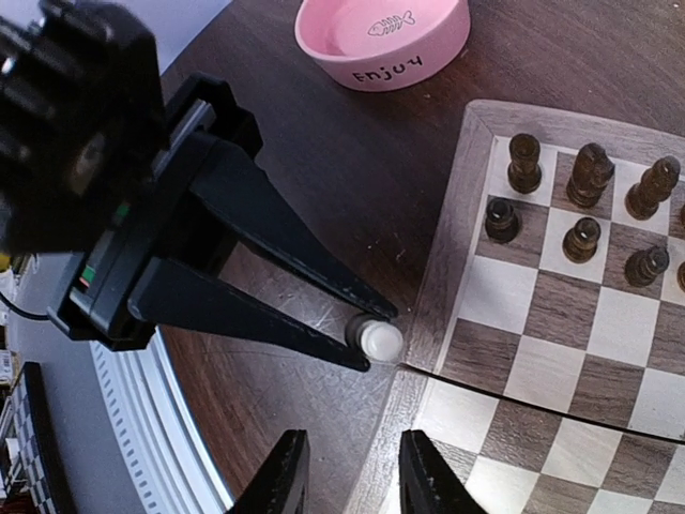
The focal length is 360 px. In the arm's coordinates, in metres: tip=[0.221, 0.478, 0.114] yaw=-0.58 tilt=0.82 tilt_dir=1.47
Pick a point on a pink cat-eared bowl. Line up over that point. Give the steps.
Pink cat-eared bowl: at (350, 47)
Where the gripper would land: (423, 412)
Gap right in the image ≈ -0.035 m
Gap up in the image ≈ 0.244 m
Image right, in the arm's axes = (cos(yaw), sin(yaw)) = (cos(-0.58), sin(-0.58)) = (0.836, -0.548)
Image up, in the arm's axes = (-sin(yaw), cos(yaw)) = (0.548, 0.836)
Move = gap right × image right + gap up × image up = -0.035 × (0.836, -0.548) + 0.244 × (0.548, 0.836) = (0.104, 0.223) m
New position = tip + move = (0.221, 0.478) + (0.104, 0.223) = (0.325, 0.701) m
Length of the move = √(0.104² + 0.223²) = 0.246 m
Lined up before moving (within 0.02 m)? 0.246 ≥ 0.02, so no
